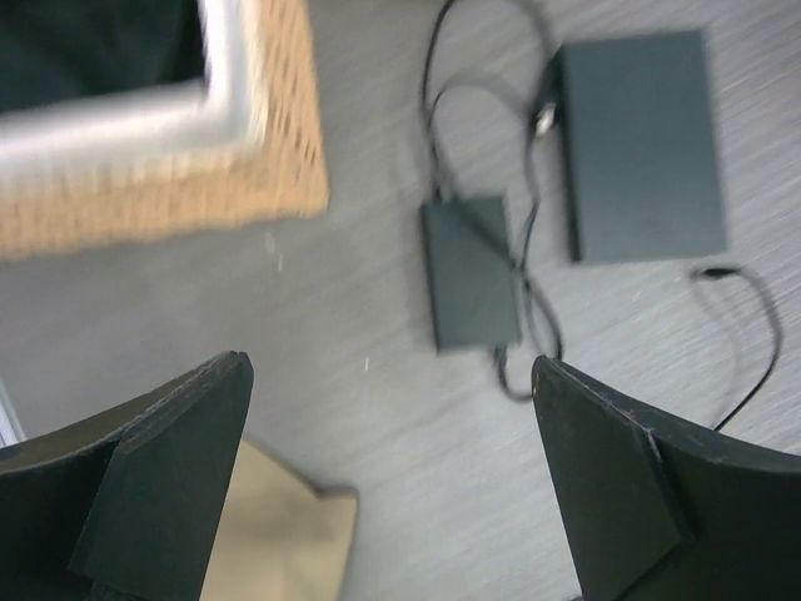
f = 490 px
Find: distance between gripper tips and the adapter at (472,278). (Unit: inches) -> 7.5
How far past the fingertips, in the pointing direction, is the small plug at (547,115) (inches)? -> 9.7
What side-to-side motion aligns the claw with the small plug at (547,115) (inches)? Positive means right. -> 4.3
